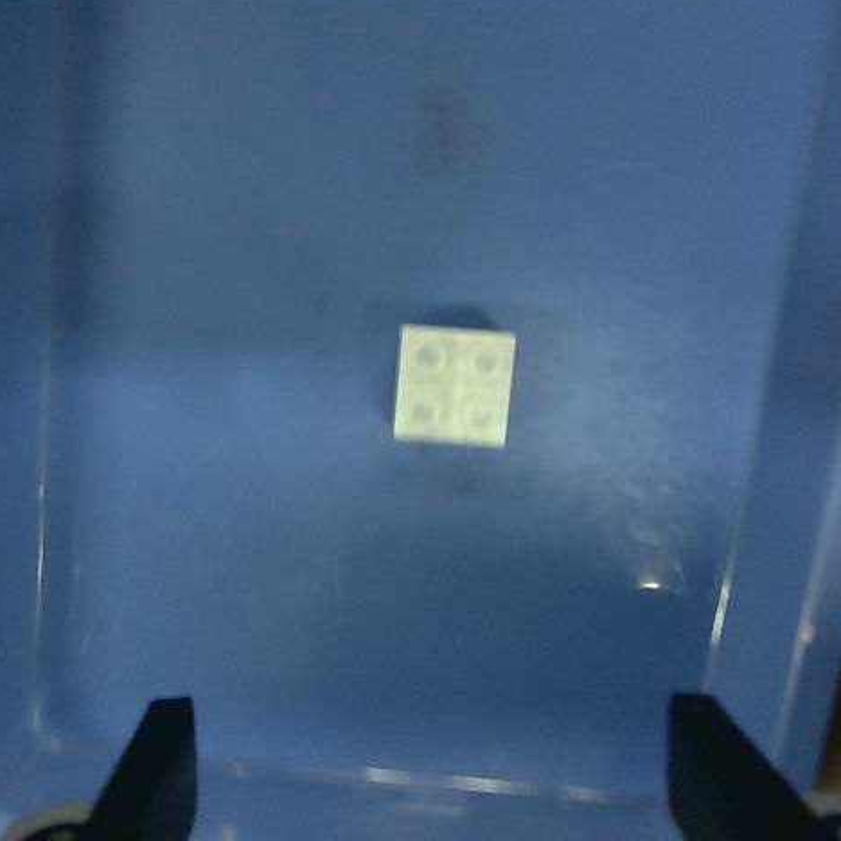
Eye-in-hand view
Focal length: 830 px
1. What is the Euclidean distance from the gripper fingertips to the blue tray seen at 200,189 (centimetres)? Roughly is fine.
about 15 cm
